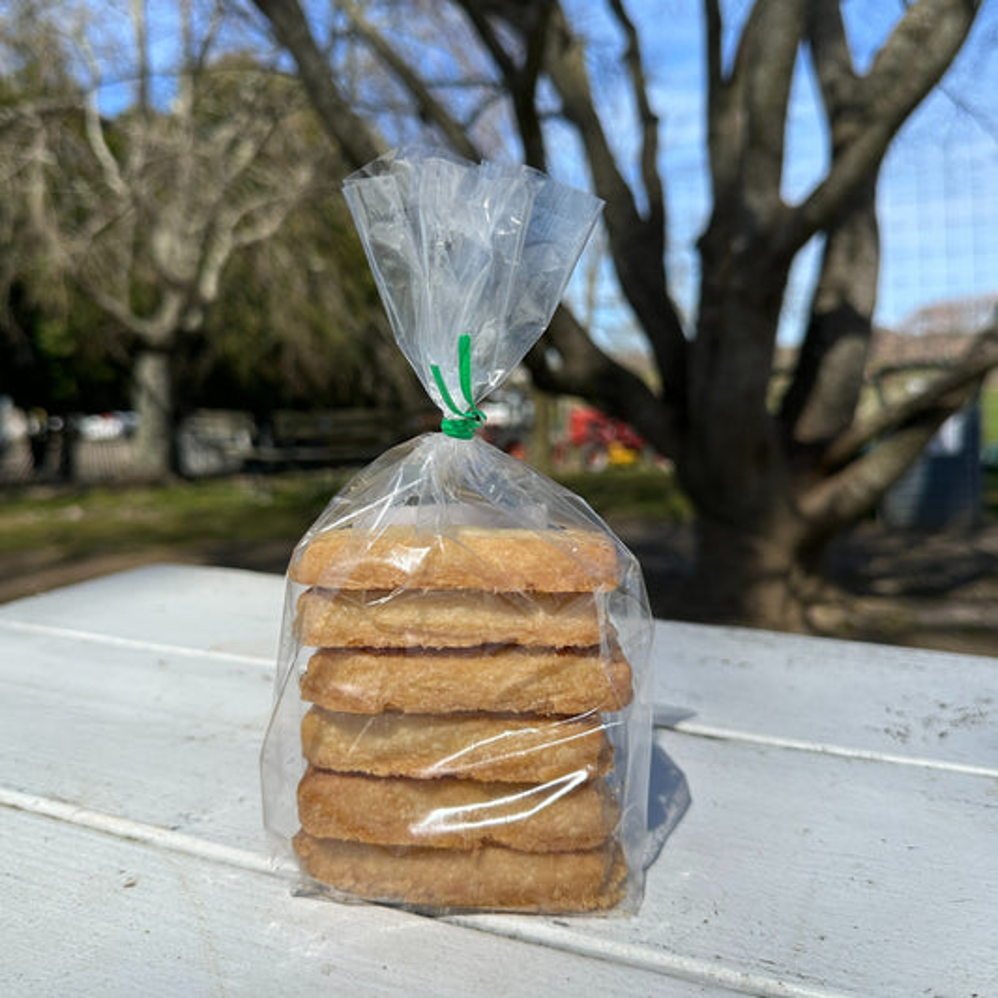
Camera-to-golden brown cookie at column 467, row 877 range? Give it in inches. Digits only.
12.6
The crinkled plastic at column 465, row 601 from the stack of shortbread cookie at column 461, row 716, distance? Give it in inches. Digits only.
1.0
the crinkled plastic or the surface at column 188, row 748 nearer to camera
crinkled plastic
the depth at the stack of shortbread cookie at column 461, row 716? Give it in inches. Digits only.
12.9
